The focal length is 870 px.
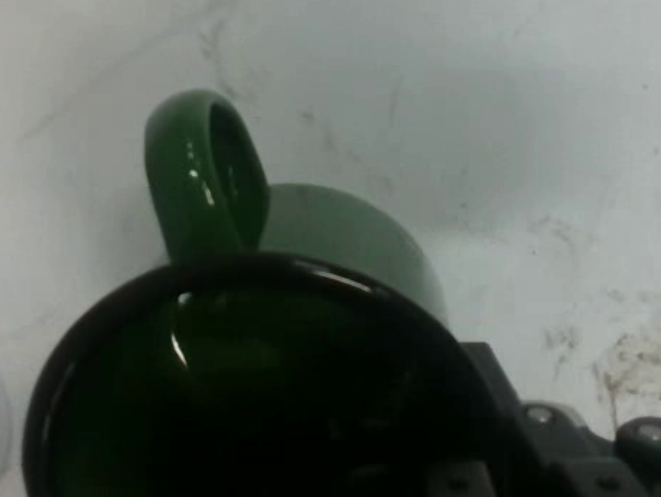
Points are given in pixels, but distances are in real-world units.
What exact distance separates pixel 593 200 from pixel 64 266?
0.161 metres

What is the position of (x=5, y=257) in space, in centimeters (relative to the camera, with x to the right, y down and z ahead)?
(-10.3, 0.3, 27.5)

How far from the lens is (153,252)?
0.888 feet

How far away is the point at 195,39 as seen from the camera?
0.255 m

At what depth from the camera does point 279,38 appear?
0.828 ft

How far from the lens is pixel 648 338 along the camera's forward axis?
0.259m

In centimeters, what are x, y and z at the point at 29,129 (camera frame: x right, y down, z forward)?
(-9.2, -3.6, 26.5)

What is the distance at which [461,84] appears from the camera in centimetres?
25.0

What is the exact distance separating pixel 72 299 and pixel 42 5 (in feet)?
0.296

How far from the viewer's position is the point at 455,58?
249 mm

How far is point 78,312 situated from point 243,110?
0.275 ft

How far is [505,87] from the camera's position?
249mm

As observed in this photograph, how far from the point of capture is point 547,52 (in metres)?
0.246

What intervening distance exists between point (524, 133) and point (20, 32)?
0.151 metres

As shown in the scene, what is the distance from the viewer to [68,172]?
26.7cm

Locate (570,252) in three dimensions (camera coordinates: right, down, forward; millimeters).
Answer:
(70, 1, 256)
